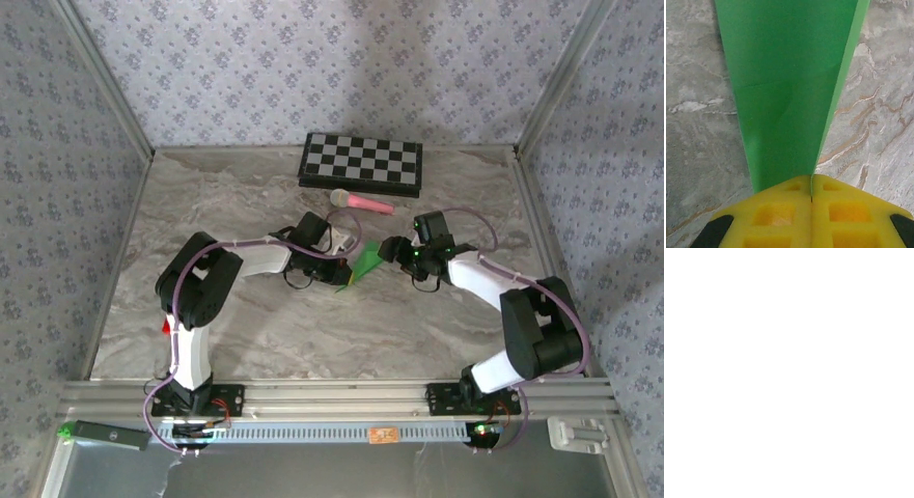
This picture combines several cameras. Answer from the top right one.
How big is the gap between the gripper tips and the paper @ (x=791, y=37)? Estimated at 2.2 inches.
